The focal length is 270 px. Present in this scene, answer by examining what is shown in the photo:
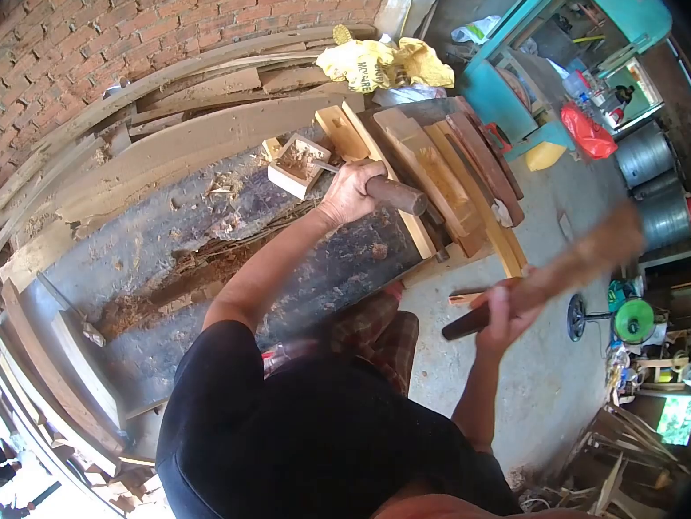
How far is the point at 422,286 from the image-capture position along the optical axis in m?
1.293

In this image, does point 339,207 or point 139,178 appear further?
point 139,178

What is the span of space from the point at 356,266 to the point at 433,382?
1.034 meters

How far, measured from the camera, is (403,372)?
24.36 inches

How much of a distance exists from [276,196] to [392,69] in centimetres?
100.5

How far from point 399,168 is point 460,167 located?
0.184 metres

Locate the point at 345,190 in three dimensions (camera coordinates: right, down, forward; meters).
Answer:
(0.000, -0.099, 0.389)

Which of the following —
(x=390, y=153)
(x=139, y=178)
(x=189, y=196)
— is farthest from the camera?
(x=139, y=178)

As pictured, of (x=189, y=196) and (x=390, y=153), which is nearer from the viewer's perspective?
(x=189, y=196)

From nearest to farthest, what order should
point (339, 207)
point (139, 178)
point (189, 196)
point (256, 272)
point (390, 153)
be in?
point (256, 272) < point (339, 207) < point (189, 196) < point (390, 153) < point (139, 178)

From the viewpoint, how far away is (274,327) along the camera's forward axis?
0.486 metres

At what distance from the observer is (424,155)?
600 millimetres

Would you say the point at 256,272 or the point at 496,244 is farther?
the point at 496,244

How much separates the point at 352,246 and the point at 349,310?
16.9cm

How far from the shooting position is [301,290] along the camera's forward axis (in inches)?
20.05

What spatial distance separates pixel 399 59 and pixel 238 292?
126.6 centimetres

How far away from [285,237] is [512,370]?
170.6 centimetres

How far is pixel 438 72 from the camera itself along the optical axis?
3.823 feet

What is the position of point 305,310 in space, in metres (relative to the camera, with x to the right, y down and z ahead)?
(-0.074, 0.095, 0.503)

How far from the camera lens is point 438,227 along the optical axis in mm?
592

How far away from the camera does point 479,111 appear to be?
50.83 inches

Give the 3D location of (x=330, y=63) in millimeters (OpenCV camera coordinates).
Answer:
(-58, -931, 1052)

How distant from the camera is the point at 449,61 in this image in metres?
1.587
